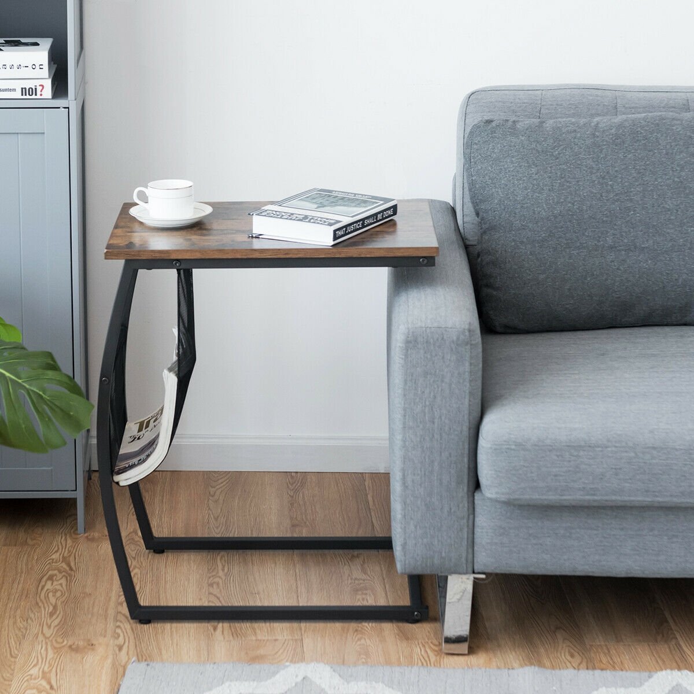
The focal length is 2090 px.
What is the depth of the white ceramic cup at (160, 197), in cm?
362.4
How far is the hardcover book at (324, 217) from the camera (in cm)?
358.8
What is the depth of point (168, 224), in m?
3.647
